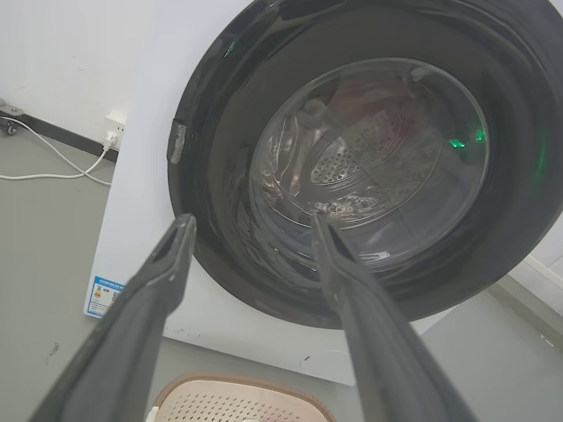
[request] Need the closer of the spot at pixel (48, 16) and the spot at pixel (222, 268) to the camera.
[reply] It's the spot at pixel (222, 268).
